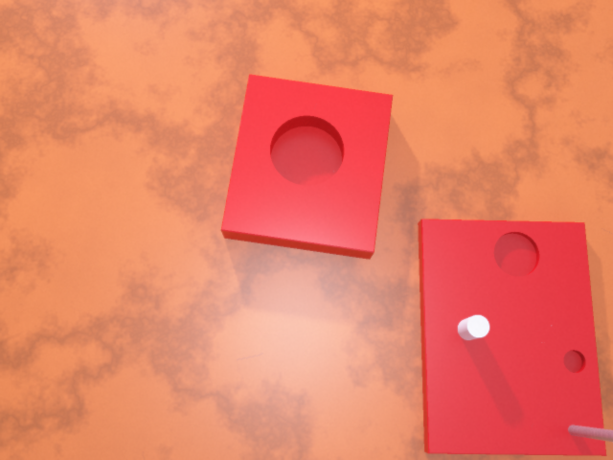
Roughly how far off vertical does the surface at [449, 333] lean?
90 degrees.
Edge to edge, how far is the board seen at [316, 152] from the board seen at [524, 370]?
2 cm.
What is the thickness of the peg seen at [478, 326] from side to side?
1 cm.
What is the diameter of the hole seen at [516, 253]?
2 cm.
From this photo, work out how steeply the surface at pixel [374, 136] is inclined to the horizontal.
0 degrees.
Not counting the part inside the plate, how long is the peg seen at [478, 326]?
2 cm.
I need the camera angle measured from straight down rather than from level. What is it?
14 degrees.
